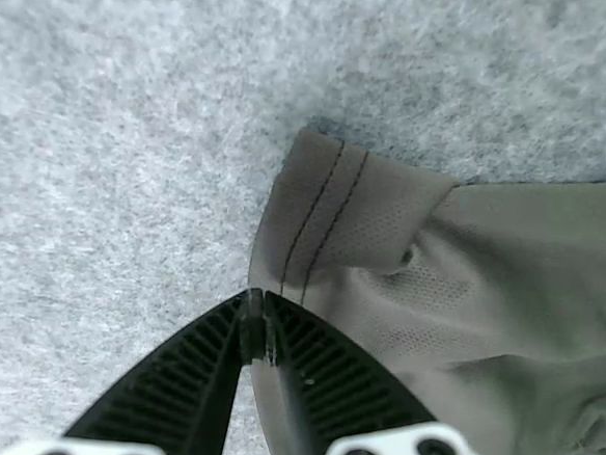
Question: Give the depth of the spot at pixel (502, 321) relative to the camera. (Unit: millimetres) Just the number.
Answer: 147

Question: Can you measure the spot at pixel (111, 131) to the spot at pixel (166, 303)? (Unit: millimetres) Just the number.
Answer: 66

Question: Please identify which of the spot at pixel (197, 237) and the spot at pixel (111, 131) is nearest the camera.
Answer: spot at pixel (111, 131)

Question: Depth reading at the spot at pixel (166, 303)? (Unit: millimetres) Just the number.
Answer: 162

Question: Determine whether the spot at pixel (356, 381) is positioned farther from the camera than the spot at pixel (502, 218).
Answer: no

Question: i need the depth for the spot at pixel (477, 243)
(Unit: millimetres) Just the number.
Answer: 142

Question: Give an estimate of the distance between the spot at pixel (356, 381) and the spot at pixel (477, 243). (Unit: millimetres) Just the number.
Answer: 69

